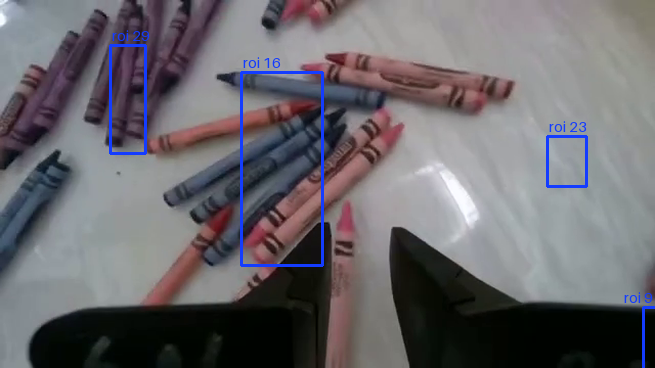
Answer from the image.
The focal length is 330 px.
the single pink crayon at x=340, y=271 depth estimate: 0.142 metres
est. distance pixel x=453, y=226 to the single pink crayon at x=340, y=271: 0.053 metres
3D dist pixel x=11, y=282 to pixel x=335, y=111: 0.193 metres
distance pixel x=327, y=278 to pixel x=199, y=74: 0.159 metres
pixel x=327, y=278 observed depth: 0.082 metres
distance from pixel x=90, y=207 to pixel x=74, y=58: 0.096 metres
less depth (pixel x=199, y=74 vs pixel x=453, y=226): pixel x=453, y=226
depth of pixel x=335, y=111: 0.167 metres
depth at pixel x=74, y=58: 0.200 metres
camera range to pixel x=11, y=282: 0.173 metres
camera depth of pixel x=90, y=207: 0.178 metres
